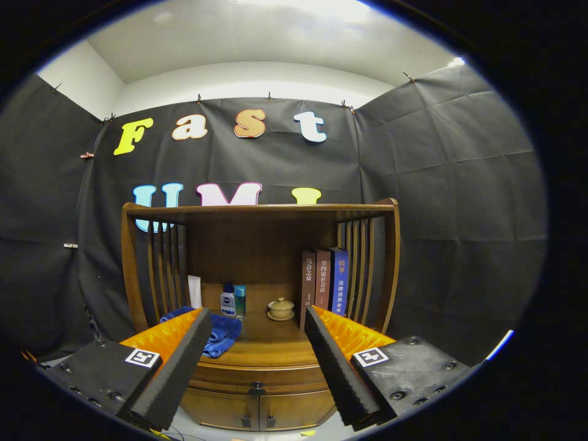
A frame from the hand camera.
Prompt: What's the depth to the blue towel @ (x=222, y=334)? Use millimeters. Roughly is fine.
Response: 372 mm

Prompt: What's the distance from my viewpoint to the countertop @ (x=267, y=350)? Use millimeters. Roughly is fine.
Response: 380 mm

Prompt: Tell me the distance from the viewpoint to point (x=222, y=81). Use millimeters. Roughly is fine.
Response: 1158 mm

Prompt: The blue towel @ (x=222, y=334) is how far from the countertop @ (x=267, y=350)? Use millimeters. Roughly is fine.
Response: 121 mm

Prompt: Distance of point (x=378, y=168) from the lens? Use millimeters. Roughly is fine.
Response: 1109 mm

